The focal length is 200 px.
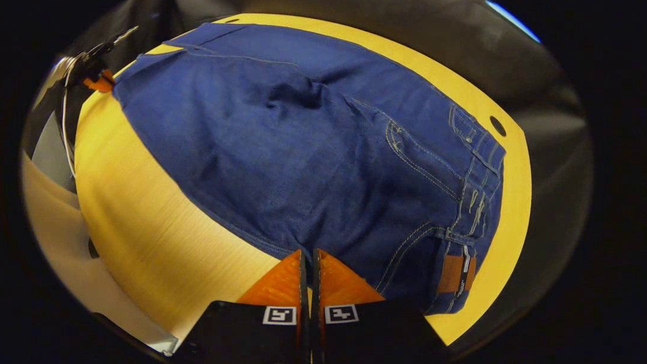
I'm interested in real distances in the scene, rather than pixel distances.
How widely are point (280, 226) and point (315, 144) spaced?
9.8 centimetres

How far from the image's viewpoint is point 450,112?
0.248 meters

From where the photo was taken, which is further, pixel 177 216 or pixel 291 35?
pixel 291 35

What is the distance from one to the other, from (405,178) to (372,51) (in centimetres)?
31.1

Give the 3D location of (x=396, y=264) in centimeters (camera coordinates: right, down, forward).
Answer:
(6.9, 8.8, 15.5)

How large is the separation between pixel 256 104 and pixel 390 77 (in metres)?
0.224

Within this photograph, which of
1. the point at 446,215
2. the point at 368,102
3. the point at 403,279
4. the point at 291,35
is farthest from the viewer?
the point at 291,35

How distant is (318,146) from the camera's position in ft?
0.629

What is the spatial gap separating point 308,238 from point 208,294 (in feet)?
0.406

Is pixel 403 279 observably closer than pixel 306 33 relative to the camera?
Yes

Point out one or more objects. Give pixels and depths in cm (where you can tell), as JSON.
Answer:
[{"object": "jeans", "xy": [284, 151], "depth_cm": 18.5}, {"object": "table", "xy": [153, 229], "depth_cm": 14.2}, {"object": "waistband", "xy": [483, 187]}, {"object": "black cloth wall", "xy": [403, 3]}]

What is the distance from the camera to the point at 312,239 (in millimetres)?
158

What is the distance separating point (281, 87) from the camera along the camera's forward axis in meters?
0.196

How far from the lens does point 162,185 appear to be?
160 mm

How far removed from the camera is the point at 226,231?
0.516 feet

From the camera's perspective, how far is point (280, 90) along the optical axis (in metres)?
0.197

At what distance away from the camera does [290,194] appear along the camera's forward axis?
17.1 cm

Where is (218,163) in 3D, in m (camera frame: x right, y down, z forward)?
(-0.106, -0.021, 0.172)
